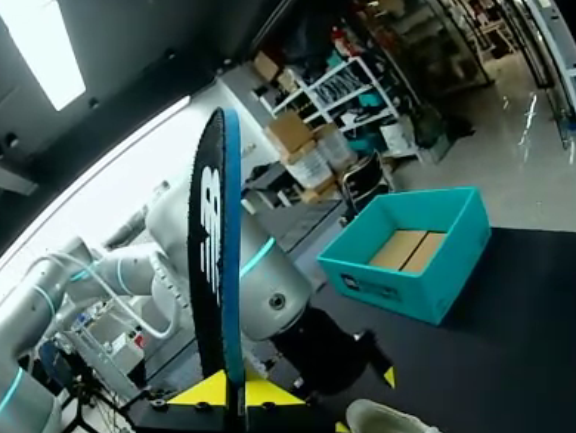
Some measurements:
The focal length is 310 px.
How far off is the point at [259, 56] from whoever took this picture? Round it. Reply in plain English. Its depth is about 4.6 m.
How far off is the point at [163, 28] from whoever took this picture? Round it. Reply in plain English. Its depth is about 3.5 m.
How far off is the point at [104, 126] from whoever took this picture? Round it. Reply in plain English. Its depth is about 4.1 m.
How far off is the point at [115, 80] from whoever took this picture? Round it. Reply in plain English. Its depth is about 3.9 m.
How far off is the point at [129, 367] from whoever took this picture? Round it. Reply in plain English. Its depth is about 2.2 m.
How far off is the point at [430, 40] from whoever took this picture? Round it. Reply in plain English. Its depth is about 4.5 m.
